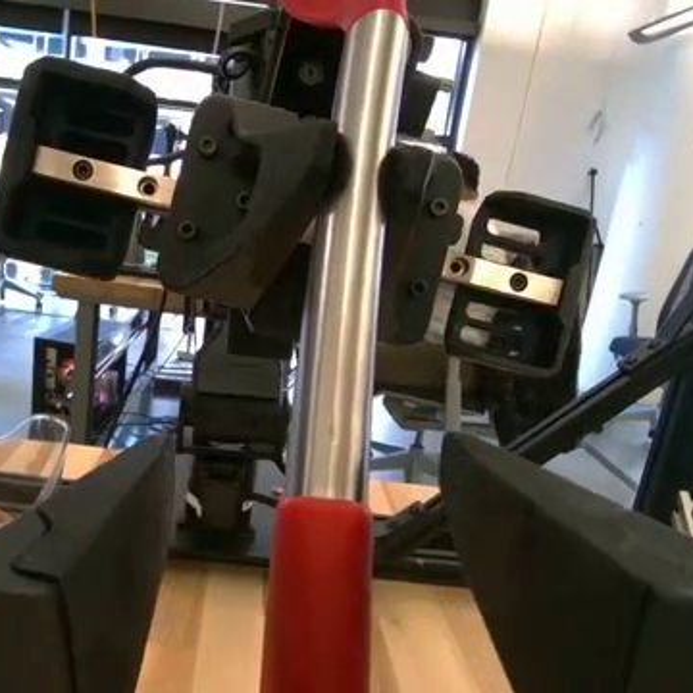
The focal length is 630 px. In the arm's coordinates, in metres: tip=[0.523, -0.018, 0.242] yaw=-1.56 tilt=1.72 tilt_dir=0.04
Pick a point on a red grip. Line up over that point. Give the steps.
Red grip: at (320, 597)
Spot straight below the gripper: (315, 461)
Error right in the picture ≈ 0.001 m
Error up in the picture ≈ -0.022 m
Picture right, in the arm's axes = (cos(yaw), sin(yaw)) = (cos(-1.56), sin(-1.56)) = (0.011, -1.000)
Picture up, in the arm's axes = (-sin(yaw), cos(yaw)) = (1.000, 0.011)
Move = error right · picture right + error up · picture up = 0.001 · (0.011, -1.000) + (-0.022) · (1.000, 0.011) = (-0.022, -0.001) m
Target = tip + move = (0.523, -0.018) + (-0.022, -0.001) = (0.501, -0.019) m
Length of the move = √((-0.022)² + (-0.001)²) = 0.022 m
Lined up already (within 0.02 m)? 0.022 ≥ 0.02, so no
